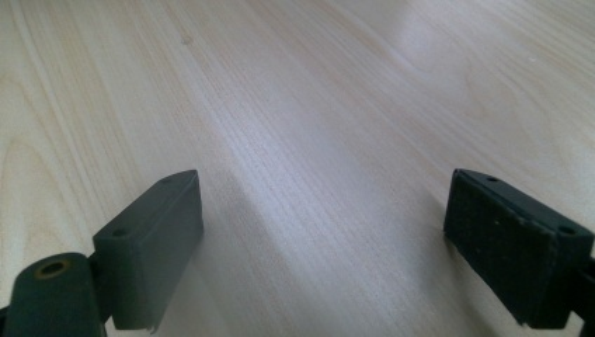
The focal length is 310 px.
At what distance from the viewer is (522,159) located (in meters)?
0.115

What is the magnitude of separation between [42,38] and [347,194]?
166 millimetres

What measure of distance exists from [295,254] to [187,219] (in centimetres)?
3.7

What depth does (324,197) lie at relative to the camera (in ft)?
0.355

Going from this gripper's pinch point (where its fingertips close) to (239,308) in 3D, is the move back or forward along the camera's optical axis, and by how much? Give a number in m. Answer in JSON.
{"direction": "back", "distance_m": 0.021}

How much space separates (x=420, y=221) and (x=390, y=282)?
2.4 cm

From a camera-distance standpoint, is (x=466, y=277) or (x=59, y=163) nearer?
(x=466, y=277)

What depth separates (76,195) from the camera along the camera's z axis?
0.109 m

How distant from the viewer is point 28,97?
5.15 inches

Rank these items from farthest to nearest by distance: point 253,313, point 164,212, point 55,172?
point 55,172 → point 253,313 → point 164,212

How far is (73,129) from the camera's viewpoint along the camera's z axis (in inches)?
4.84

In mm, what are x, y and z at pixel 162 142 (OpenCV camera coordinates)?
(-53, -10, 120)

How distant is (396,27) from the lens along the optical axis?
0.497 feet

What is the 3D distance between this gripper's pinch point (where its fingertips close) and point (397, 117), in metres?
0.044

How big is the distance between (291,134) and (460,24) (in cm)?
10.7

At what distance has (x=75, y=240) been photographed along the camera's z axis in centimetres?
10.1

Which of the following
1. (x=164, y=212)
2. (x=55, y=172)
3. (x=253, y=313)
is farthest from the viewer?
(x=55, y=172)

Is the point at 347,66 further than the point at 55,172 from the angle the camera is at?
Yes

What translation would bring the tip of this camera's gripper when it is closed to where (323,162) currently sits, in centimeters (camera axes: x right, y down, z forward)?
(0.1, -0.9, 0.3)

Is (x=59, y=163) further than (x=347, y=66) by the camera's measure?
No

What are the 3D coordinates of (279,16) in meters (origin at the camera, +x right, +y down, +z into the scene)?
(-0.009, -0.078, 0.157)

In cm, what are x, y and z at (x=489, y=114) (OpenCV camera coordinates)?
(7.9, -2.2, 12.5)

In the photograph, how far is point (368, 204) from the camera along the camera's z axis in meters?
0.107

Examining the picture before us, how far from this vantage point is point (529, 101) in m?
0.128

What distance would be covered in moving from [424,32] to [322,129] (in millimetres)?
78

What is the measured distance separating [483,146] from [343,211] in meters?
0.062

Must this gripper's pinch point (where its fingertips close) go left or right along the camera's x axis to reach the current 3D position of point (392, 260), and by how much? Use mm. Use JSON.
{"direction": "right", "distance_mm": 22}
